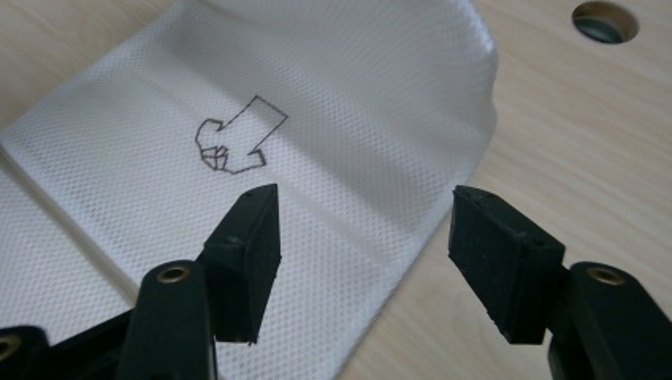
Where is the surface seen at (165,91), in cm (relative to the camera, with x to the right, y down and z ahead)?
(-13.8, -8.0, 27.8)

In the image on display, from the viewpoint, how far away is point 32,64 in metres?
0.301

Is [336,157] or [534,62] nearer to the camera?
[336,157]

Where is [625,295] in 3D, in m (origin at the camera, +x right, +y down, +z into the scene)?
(0.052, 0.019, 0.061)

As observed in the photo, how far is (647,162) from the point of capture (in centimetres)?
22.9

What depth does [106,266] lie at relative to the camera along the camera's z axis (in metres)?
0.221

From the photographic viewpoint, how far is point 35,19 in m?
0.324

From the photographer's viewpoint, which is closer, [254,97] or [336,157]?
[336,157]

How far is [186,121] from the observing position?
26.5cm

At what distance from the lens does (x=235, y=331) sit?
0.241ft

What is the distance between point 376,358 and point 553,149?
0.183 metres

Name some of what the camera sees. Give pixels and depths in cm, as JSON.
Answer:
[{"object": "bag", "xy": [333, 119], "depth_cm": 25.7}]

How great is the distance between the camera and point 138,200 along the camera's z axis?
24.0cm

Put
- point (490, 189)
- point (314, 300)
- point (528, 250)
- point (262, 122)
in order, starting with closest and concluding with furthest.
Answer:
point (528, 250) < point (314, 300) < point (490, 189) < point (262, 122)

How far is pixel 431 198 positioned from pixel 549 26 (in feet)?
0.621

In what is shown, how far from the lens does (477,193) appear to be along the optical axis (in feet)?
0.310

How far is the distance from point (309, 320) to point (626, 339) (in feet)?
0.556
